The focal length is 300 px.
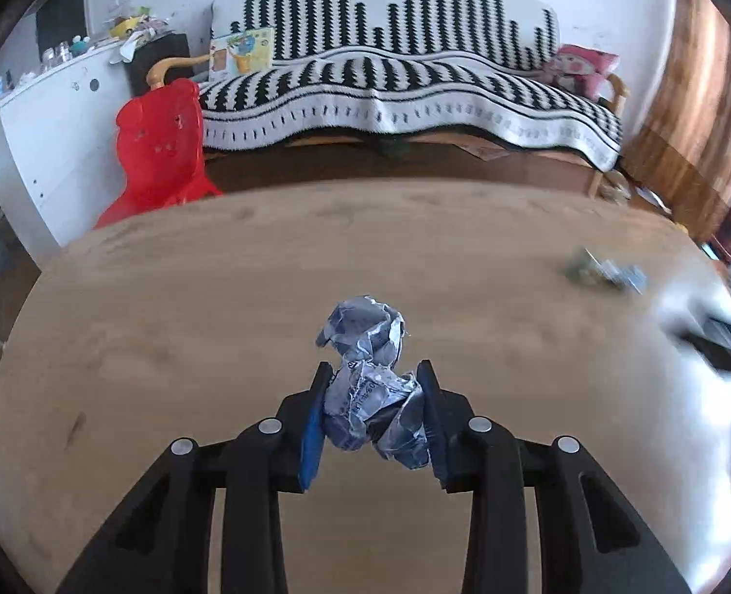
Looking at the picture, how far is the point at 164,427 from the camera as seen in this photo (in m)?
0.16

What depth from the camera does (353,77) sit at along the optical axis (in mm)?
653

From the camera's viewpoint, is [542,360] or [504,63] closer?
[542,360]

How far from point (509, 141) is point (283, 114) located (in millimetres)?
650

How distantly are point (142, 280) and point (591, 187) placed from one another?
4.633ft

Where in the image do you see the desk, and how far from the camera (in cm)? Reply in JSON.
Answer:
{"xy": [177, 321], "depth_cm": 20.9}

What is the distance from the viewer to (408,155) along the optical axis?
1.26 meters

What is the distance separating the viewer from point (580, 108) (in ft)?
2.07

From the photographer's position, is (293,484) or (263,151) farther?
(263,151)

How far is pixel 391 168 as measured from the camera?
1188mm

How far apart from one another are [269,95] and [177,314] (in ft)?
2.41

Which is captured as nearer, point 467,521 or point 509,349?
point 467,521

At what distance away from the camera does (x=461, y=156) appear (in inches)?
50.09

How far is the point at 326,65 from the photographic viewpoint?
0.70 m

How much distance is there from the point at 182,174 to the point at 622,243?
3.166 ft

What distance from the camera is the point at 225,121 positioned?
0.69 metres

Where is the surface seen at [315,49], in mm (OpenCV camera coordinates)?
(-209, -1001, 888)

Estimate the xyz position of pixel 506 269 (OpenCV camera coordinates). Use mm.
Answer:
(121, -24, 235)
